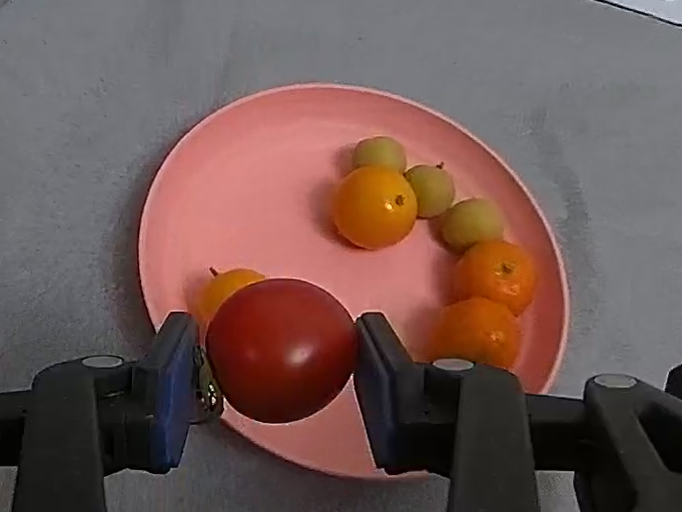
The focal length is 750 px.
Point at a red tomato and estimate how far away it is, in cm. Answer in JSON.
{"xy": [280, 346], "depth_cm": 13.6}
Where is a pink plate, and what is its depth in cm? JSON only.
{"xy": [241, 191], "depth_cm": 35.2}
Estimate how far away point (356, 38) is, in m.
0.45
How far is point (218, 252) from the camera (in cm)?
33.0
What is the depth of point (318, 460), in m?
0.28
